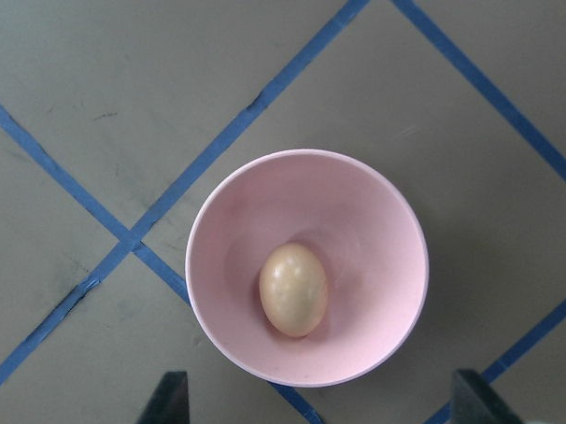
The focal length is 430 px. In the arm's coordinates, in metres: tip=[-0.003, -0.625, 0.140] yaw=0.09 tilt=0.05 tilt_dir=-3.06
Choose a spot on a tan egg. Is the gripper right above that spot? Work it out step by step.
Tan egg: at (292, 284)
Going straight down, the gripper lands at: (312, 303)
Offset right in the image ~ -0.012 m
Offset up in the image ~ 0.011 m
Image right, in the arm's axes = (cos(yaw), sin(yaw)) = (cos(0.09), sin(0.09)) = (0.996, 0.090)
Image up, in the arm's axes = (-sin(yaw), cos(yaw)) = (-0.090, 0.996)
Move = offset right * image right + offset up * image up = -0.012 * (0.996, 0.090) + 0.011 * (-0.090, 0.996) = (-0.013, 0.010) m
Target = tip + move = (-0.003, -0.625) + (-0.013, 0.010) = (-0.016, -0.615) m
Length of the move = sqrt((-0.013)**2 + 0.010**2) = 0.016 m
Lined up (within 0.02 m)? 0.016 < 0.02, so yes
